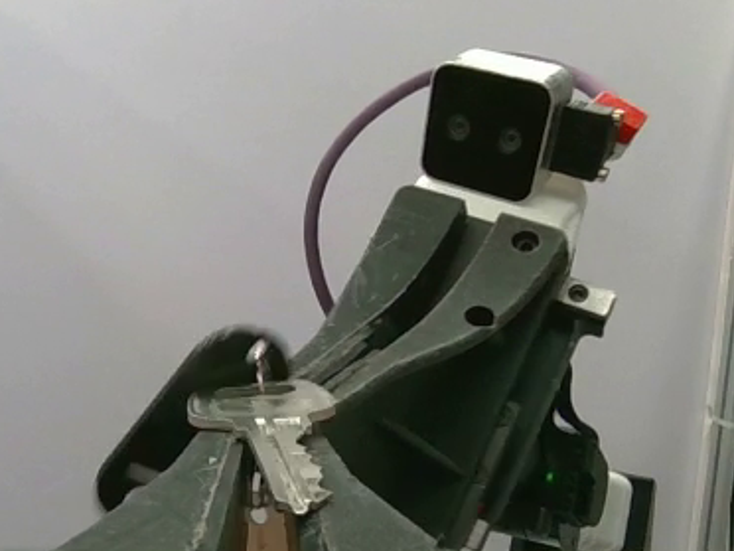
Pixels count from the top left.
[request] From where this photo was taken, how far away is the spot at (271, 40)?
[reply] Looks like 737 mm.
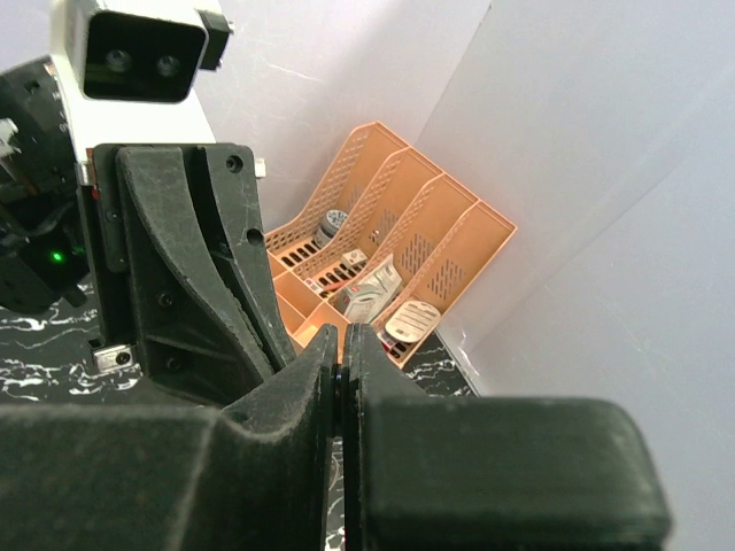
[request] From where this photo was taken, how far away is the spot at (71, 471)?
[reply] Looks like 31 mm.
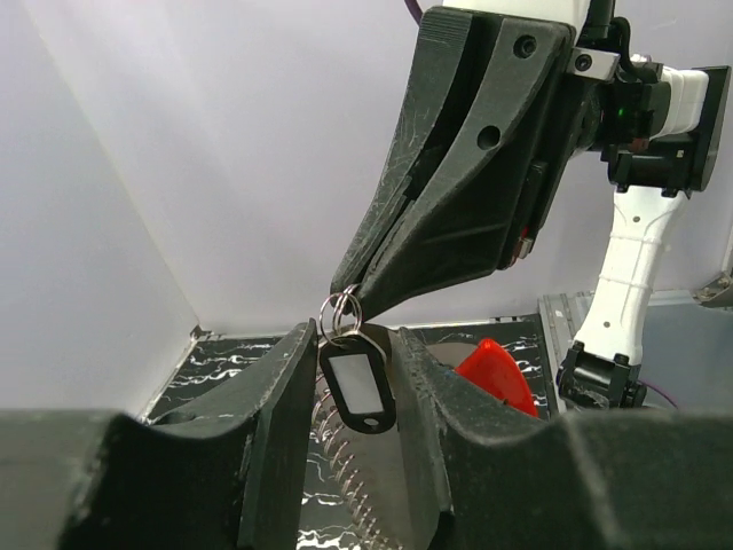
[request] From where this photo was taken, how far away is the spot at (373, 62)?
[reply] Looks like 627 mm.
